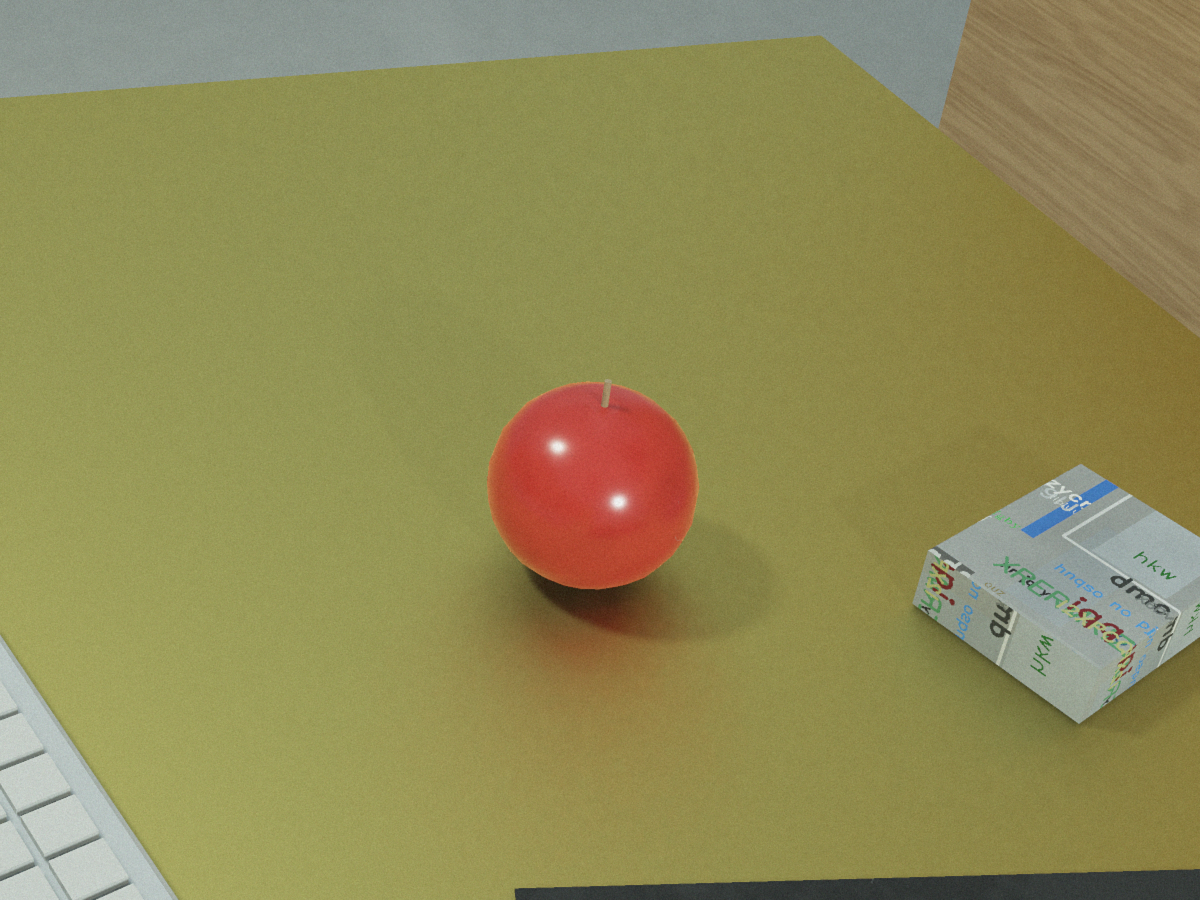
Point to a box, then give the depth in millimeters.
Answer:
(1069, 590), 614 millimeters

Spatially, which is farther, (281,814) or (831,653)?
(831,653)

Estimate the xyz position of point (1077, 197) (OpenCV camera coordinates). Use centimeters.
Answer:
(29.3, -15.5, 106.4)

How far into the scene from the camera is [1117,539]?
64.2cm

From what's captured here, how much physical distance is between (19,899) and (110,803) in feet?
0.139

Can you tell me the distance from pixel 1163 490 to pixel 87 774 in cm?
44.4

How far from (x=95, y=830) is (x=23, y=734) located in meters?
0.045

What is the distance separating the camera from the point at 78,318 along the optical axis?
2.384ft

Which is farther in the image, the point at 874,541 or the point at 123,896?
the point at 874,541

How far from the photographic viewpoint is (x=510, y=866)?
0.519 metres

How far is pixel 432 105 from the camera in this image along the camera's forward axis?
931 millimetres

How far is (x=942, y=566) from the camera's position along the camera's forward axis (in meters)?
0.622

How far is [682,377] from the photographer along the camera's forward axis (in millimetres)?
745

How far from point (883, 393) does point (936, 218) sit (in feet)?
0.579

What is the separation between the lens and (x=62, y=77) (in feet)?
9.010

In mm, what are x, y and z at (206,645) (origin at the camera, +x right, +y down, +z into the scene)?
(-131, 65, 579)

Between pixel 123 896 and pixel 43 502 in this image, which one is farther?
pixel 43 502

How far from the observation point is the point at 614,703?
58.0cm
